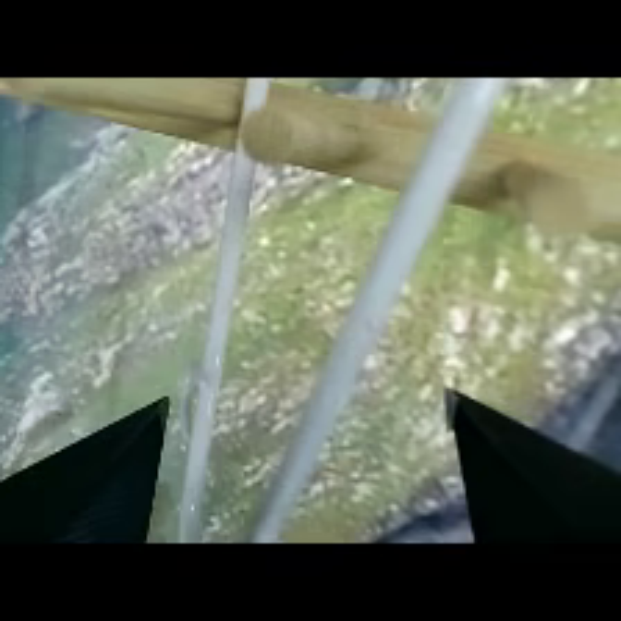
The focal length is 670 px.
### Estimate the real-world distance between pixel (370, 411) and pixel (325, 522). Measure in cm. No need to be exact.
Approximately 4 centimetres

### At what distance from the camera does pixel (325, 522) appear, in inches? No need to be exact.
Approximately 9 inches

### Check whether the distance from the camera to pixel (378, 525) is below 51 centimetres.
Yes

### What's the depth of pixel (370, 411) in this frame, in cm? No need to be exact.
Approximately 21 centimetres

